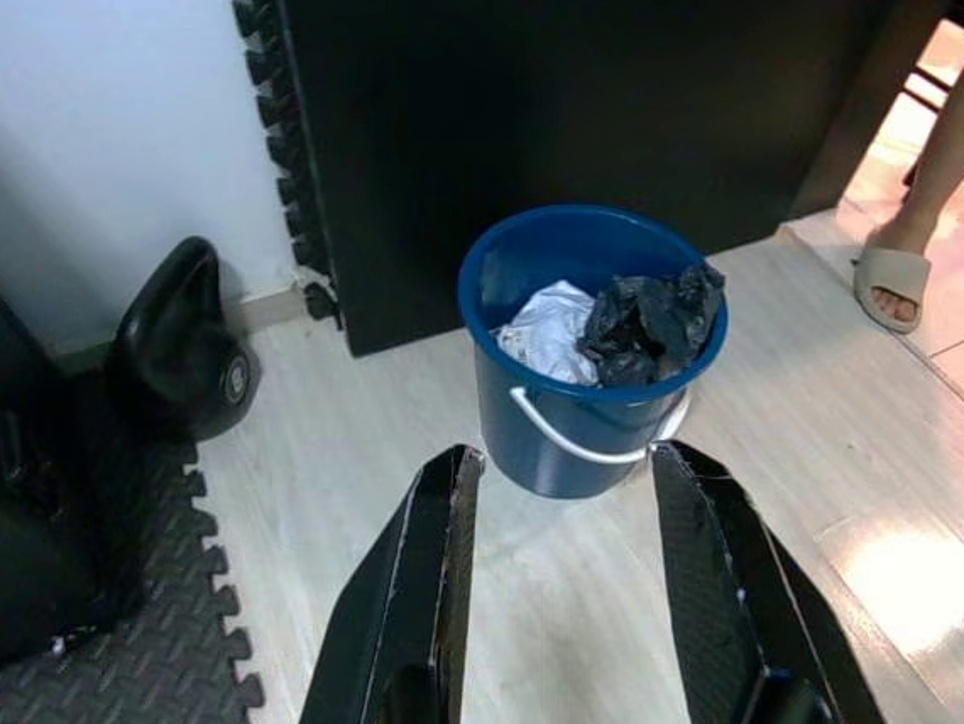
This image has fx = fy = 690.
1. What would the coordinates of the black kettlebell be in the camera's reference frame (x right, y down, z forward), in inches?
(-16.1, 0.9, 32.3)
